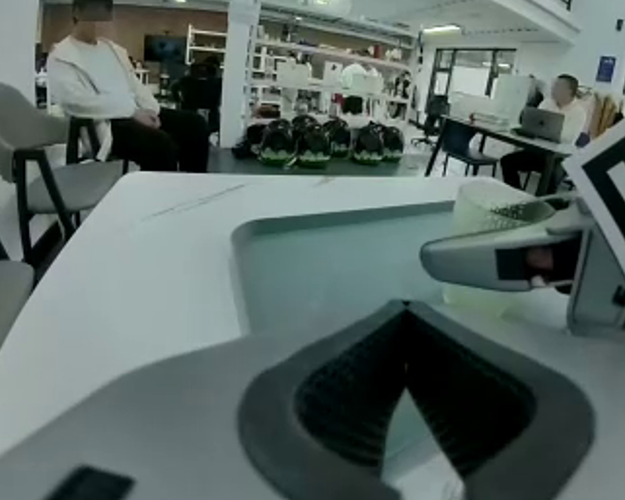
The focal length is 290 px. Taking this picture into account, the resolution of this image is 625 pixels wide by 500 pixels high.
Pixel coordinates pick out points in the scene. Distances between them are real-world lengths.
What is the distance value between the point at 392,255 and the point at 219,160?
8.789 feet

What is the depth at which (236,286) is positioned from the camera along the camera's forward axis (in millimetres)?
237

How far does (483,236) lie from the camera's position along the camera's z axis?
15.8 cm

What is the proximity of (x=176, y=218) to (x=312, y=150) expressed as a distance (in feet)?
7.934

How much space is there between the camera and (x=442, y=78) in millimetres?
5719

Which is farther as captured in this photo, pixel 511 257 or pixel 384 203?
pixel 384 203

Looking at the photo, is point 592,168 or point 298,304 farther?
point 298,304

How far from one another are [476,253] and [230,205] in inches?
11.81

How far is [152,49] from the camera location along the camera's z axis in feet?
18.219

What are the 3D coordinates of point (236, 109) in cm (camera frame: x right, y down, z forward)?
(-81.3, -132.9, 274.9)

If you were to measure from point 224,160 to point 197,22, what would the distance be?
16.798 ft

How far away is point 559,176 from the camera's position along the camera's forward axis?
1636 millimetres

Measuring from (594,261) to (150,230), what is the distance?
14.37 inches

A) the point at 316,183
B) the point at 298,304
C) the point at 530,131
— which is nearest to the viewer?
the point at 298,304

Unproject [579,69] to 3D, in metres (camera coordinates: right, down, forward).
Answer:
(4.284, -2.751, 2.830)

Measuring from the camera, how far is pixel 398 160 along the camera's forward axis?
3.142 m

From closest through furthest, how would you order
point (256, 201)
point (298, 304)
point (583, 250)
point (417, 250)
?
1. point (583, 250)
2. point (298, 304)
3. point (417, 250)
4. point (256, 201)

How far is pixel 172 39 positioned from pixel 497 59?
24.000 ft

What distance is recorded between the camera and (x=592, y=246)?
0.335 feet

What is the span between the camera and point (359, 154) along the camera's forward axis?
2.906 metres

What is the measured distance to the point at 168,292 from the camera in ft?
0.791

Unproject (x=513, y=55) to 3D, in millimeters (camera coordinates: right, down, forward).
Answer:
(3932, -3795, 4043)
